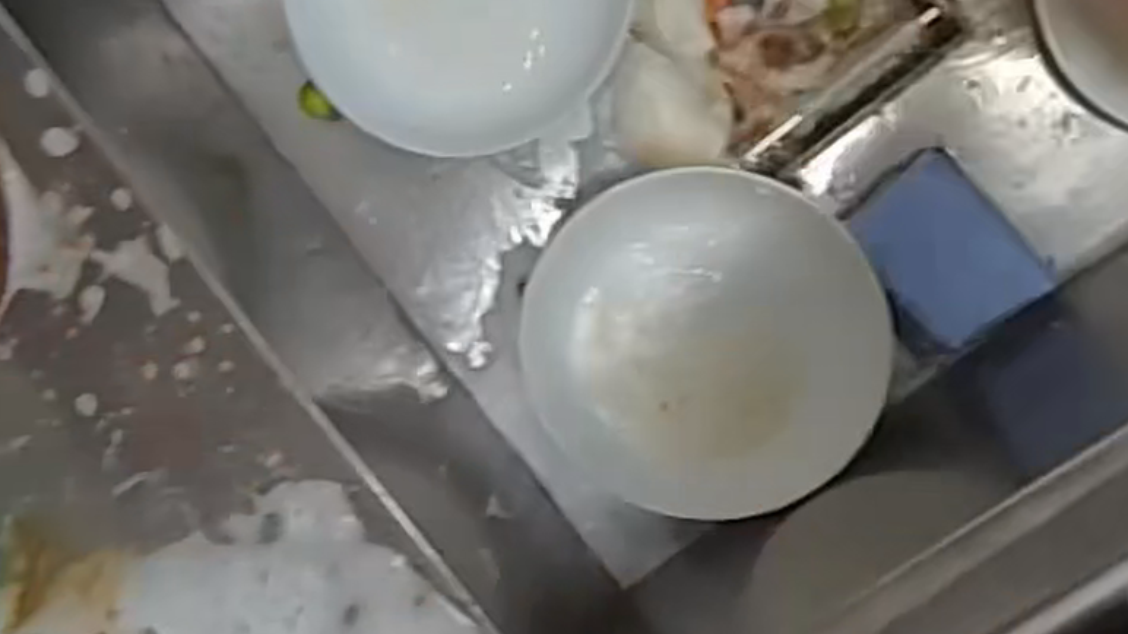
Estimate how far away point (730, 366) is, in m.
0.643
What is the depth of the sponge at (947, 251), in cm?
65.9
